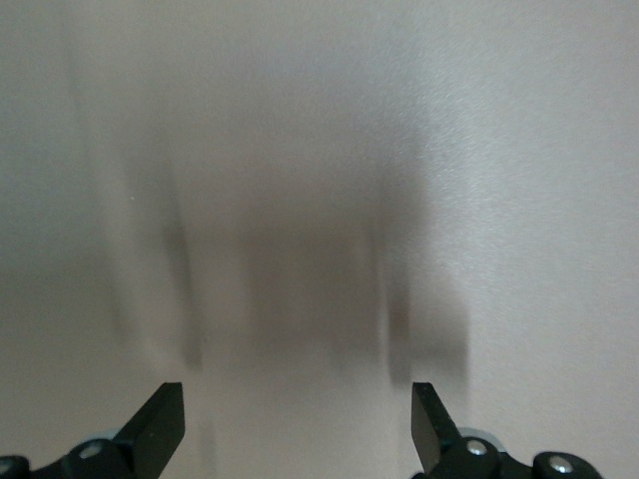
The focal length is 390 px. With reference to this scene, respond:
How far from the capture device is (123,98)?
0.159m

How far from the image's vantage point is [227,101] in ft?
0.506

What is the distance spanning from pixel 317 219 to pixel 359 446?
105 millimetres

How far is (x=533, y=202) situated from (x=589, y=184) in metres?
0.021

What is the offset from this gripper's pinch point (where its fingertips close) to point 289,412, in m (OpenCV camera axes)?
(-0.005, 0.015, 0.011)

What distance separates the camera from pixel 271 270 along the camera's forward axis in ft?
0.540

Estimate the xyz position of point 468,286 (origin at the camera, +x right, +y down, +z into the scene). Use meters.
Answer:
(0.059, 0.017, 0.156)

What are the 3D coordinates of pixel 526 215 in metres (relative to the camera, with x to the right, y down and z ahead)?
(0.079, -0.011, 0.149)

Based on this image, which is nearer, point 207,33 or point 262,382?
point 207,33

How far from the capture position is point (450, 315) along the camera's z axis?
0.522 feet

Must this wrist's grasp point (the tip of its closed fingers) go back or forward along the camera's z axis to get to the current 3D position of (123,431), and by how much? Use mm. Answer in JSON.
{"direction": "back", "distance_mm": 49}

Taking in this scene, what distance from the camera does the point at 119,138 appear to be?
162mm

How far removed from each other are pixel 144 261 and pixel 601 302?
0.625 feet

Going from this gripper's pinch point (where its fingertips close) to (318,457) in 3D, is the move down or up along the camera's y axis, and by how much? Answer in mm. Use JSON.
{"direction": "down", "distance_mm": 37}

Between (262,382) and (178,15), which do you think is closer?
(178,15)

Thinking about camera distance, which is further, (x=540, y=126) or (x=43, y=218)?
(x=43, y=218)

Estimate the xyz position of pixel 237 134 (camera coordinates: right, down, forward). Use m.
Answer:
(-0.035, -0.044, 0.156)

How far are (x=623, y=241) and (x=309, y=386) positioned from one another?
13.9cm

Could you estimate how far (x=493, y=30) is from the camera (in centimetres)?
13.9

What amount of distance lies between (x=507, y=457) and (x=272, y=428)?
0.355ft

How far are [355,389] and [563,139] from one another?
13.0 centimetres

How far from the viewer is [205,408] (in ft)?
0.590

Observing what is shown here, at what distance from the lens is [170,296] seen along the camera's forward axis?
17.2 centimetres

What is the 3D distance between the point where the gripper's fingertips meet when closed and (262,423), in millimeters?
30

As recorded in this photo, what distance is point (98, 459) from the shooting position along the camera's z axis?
0.328 ft
